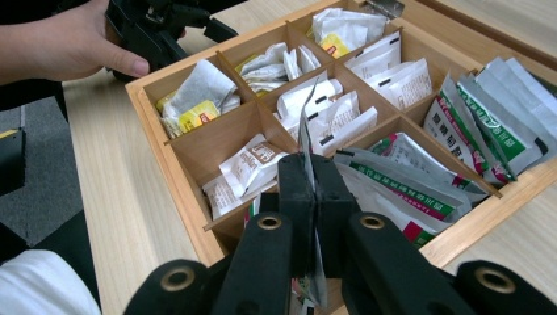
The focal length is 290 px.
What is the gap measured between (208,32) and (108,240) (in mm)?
252

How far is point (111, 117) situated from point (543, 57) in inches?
15.01

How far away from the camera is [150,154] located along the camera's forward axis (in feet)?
0.926

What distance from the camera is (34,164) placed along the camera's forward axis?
110.6cm

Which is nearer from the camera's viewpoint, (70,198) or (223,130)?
(223,130)

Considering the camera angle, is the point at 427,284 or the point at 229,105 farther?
the point at 229,105

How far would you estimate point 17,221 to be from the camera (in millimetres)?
972

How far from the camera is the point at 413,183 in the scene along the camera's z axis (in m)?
0.154

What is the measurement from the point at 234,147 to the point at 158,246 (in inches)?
3.94

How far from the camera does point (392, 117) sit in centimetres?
18.4

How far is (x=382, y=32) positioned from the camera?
0.824 feet

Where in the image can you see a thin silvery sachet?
(304, 129)

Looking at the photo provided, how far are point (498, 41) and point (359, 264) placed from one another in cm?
21.6

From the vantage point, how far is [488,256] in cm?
20.1

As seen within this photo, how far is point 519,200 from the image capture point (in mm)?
147

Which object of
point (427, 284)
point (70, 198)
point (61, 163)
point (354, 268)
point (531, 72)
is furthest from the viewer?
point (61, 163)

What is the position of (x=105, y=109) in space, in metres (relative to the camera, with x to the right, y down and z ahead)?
(-0.198, -0.055, 0.326)

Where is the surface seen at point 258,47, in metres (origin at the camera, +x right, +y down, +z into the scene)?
(-0.018, -0.099, 0.259)
